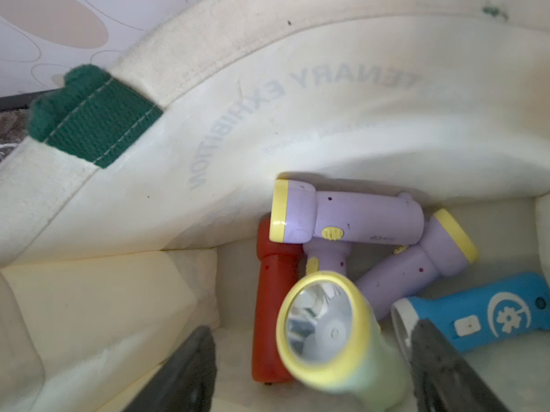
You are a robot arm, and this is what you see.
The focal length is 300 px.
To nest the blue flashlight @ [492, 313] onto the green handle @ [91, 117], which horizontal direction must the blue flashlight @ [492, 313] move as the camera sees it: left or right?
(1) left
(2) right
1
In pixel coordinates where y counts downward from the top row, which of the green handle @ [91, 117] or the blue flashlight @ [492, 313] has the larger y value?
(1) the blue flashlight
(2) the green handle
1
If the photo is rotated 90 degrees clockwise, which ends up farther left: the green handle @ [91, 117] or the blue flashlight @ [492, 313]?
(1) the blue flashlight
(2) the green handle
1
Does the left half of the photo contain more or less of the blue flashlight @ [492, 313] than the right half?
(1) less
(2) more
1
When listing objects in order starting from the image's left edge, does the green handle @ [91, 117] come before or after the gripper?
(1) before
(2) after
1
